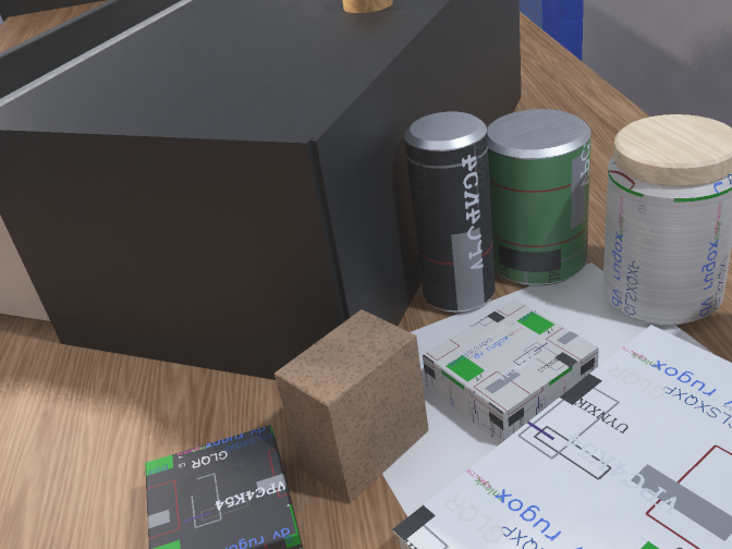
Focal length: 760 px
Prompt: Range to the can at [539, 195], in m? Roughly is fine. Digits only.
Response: 0.51

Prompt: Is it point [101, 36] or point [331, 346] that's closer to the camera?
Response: point [331, 346]

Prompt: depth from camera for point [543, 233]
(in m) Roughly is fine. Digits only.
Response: 0.53

